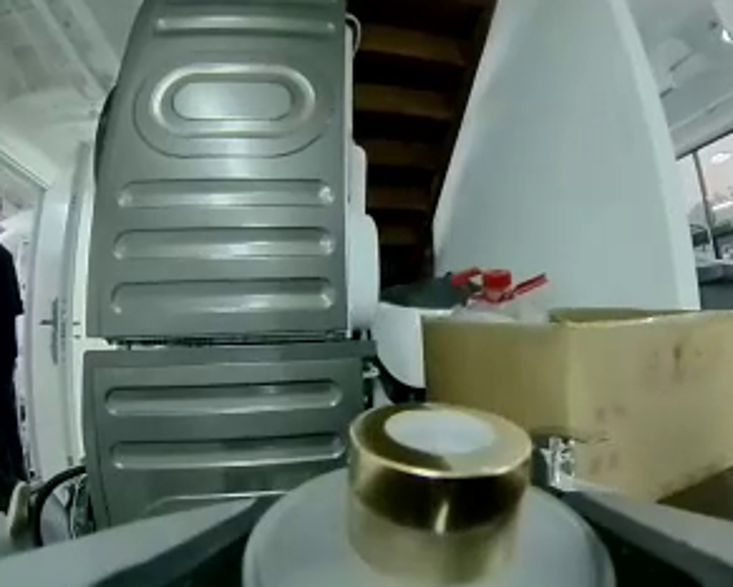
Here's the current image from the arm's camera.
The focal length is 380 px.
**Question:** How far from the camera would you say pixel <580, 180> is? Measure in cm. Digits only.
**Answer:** 110.6

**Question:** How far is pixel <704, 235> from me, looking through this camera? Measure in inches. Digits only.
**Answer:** 207.9

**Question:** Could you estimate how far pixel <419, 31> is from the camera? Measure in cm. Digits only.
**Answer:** 150.5

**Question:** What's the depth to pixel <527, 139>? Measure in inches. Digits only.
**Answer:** 55.0

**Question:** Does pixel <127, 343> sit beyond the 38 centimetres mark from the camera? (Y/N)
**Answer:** Y

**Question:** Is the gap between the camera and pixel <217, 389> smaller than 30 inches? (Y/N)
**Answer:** Y

